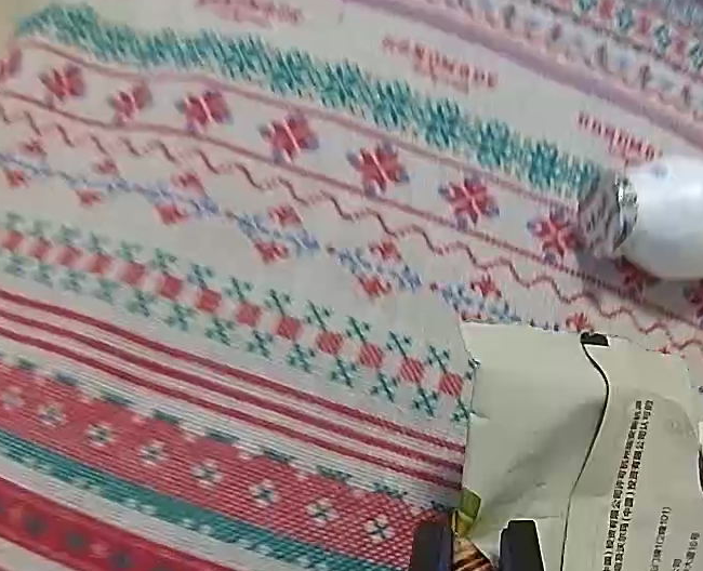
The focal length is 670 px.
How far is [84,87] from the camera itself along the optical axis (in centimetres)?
18.3

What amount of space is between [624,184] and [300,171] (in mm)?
83

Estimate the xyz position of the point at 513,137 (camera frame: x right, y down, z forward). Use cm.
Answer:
(4.6, -4.4, 18.7)

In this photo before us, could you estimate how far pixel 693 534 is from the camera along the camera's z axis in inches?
5.31

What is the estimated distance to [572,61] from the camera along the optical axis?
20.3cm

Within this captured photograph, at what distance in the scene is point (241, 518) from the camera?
0.137 meters

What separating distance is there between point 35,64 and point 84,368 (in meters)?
0.104

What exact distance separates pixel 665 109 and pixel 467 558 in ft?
0.531

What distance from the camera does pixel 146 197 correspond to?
6.53 inches

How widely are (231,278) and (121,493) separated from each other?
0.056 meters

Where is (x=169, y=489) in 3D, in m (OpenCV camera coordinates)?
(-0.041, 0.043, 0.138)

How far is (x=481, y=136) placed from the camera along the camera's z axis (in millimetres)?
185

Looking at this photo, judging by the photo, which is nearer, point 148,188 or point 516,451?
point 516,451

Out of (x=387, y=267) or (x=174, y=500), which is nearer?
(x=174, y=500)

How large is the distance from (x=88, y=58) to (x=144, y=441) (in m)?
0.120

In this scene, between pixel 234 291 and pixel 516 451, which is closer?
pixel 516 451

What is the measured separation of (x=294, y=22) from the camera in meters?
0.195

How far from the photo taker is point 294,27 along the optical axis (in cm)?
19.4

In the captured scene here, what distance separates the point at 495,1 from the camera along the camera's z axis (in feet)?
0.688

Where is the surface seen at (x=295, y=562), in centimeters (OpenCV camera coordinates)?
(-1.4, 5.9, 13.4)
